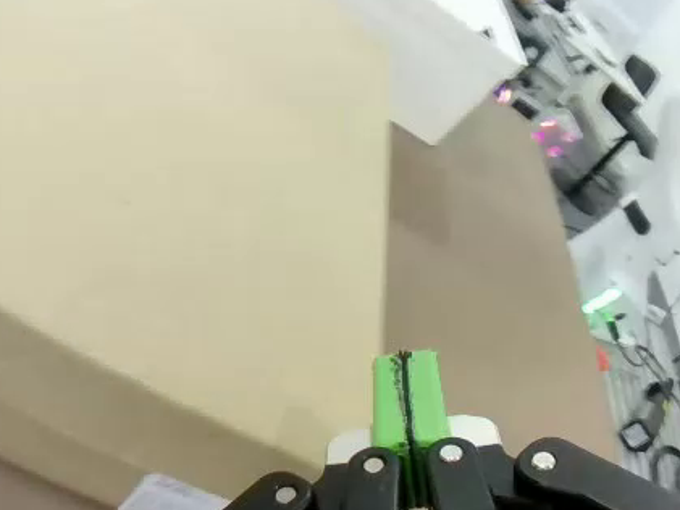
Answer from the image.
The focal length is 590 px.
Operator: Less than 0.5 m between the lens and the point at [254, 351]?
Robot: yes
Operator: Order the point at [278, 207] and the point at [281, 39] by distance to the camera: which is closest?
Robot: point at [278, 207]
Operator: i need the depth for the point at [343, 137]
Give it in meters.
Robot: 0.303
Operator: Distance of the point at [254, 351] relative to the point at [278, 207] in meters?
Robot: 0.070
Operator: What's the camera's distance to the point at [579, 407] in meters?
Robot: 0.512
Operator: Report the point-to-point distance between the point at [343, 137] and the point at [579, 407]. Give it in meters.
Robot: 0.369
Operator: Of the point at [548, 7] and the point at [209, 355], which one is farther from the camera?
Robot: point at [548, 7]
